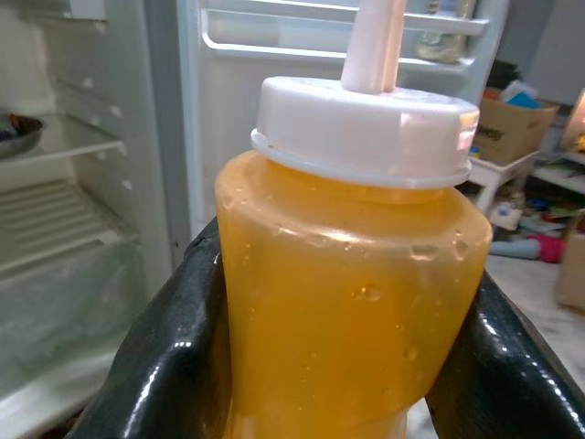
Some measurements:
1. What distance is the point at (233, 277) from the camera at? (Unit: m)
0.061 m
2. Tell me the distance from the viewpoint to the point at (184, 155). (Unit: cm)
52.3 cm
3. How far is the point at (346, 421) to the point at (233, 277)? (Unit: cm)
3.3 cm
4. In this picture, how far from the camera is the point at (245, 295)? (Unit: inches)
2.4 in
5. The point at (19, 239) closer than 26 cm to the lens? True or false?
False
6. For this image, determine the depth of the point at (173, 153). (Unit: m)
0.536 m
